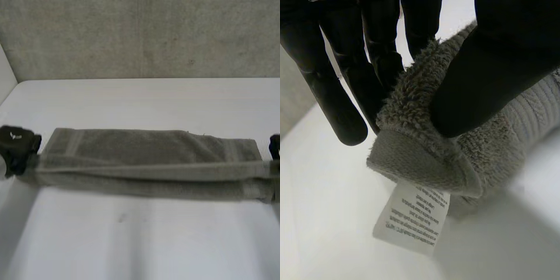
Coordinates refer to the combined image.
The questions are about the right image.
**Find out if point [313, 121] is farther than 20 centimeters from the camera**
Yes

